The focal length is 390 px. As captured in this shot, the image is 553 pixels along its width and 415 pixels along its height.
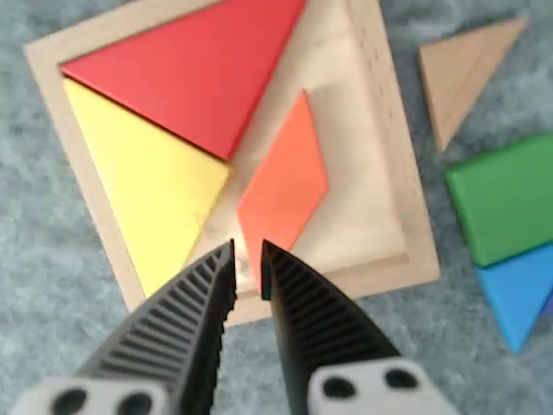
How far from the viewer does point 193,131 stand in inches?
5.50

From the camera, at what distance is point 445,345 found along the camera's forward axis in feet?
0.514

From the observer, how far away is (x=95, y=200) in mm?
151

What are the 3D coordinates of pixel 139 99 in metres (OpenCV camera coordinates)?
(-0.048, -0.039, 0.139)

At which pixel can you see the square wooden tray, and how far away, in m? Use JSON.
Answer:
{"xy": [385, 130], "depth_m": 0.135}

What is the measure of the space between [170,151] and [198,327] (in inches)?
2.91

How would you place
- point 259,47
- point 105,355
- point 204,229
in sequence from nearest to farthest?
point 105,355
point 259,47
point 204,229

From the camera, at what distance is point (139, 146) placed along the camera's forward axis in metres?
0.143

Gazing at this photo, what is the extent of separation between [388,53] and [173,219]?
0.313 ft

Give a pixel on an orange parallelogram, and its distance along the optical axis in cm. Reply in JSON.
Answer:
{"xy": [288, 169], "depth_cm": 14.2}

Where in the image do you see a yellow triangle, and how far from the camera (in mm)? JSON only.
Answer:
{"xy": [148, 187], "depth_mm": 146}

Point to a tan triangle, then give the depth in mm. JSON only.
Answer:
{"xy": [463, 73], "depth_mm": 128}

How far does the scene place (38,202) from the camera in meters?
0.162

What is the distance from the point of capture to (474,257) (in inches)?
5.54

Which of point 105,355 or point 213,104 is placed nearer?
point 105,355

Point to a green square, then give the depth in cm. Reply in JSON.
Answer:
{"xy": [505, 194], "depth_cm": 13.2}

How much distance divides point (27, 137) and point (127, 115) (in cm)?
5.0

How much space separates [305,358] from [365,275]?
0.074 metres

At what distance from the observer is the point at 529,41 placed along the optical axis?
13.1 centimetres

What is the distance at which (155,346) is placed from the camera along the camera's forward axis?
0.084 metres

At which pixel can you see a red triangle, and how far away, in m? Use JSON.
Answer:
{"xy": [190, 73], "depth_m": 0.135}

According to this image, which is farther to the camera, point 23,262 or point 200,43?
point 23,262

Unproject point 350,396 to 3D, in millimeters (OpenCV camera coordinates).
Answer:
(14, 35, 73)
